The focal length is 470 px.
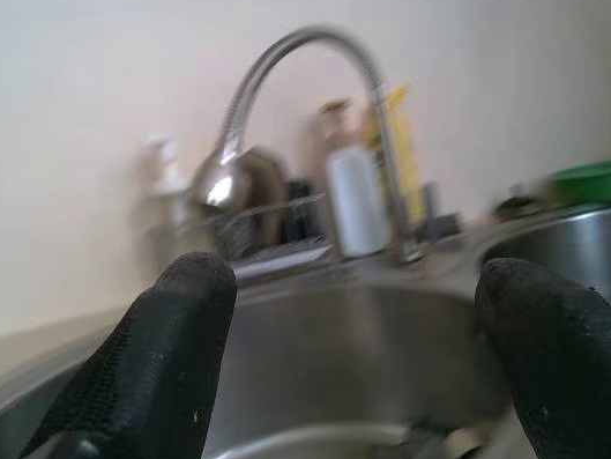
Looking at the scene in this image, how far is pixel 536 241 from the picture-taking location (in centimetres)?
56.2

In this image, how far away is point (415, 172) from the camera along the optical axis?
0.598 meters

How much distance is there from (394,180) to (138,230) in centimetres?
30.8

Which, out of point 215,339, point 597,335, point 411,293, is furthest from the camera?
point 411,293

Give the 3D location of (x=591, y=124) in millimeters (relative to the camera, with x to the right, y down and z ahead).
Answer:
(483, -177, 764)

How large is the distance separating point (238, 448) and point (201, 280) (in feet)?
1.487

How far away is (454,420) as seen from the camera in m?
0.429

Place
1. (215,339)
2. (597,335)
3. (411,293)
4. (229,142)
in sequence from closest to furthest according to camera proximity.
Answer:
(597,335) → (215,339) → (229,142) → (411,293)

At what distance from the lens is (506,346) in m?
0.090

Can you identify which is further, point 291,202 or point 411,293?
point 291,202

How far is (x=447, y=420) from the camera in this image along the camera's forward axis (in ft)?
1.433

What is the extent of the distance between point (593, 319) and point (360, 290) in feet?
1.376

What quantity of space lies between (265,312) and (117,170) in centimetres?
24.5

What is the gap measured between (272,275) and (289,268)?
0.021m

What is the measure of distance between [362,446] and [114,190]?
397mm

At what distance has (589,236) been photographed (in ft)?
1.875

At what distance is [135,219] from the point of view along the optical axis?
0.571 m

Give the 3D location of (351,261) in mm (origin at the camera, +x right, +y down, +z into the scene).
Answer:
(55, 38, 560)

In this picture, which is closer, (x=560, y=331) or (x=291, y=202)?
(x=560, y=331)

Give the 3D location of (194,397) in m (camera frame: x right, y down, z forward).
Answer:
(-0.017, 0.026, 0.075)

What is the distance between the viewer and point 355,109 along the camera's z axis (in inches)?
24.04

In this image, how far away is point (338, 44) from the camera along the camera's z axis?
466mm

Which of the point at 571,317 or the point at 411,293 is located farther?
the point at 411,293
